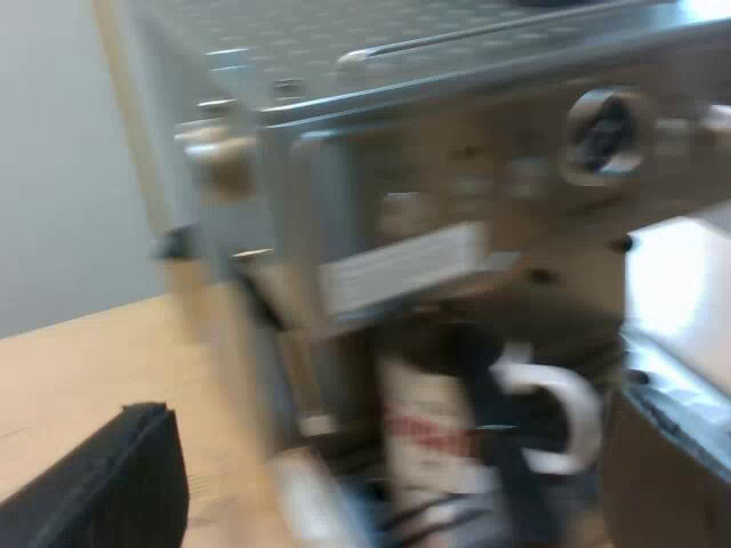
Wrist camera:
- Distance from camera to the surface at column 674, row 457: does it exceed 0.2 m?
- No
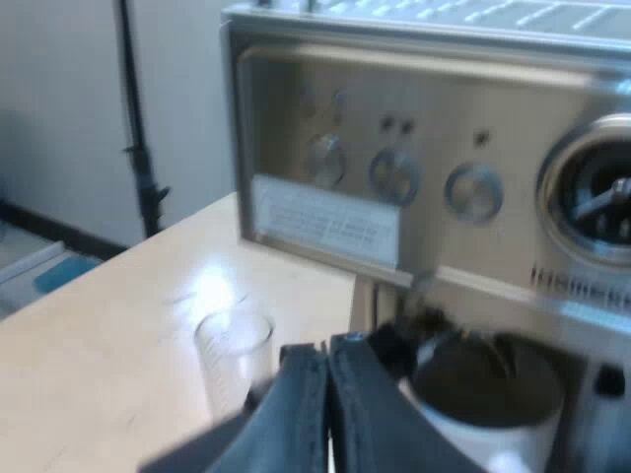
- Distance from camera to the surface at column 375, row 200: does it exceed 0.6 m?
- No
